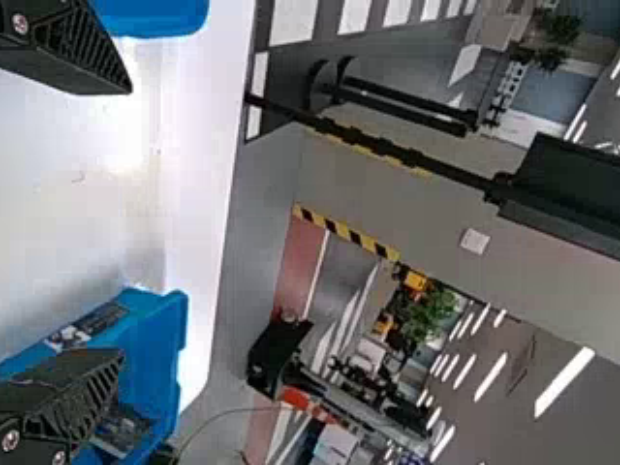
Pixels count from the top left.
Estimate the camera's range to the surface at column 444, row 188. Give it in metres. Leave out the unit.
2.40

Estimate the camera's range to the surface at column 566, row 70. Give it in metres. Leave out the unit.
9.31

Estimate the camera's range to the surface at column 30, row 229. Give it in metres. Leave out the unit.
0.38

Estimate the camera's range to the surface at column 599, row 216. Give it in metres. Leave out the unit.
1.44

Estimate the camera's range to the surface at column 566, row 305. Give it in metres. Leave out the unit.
2.34

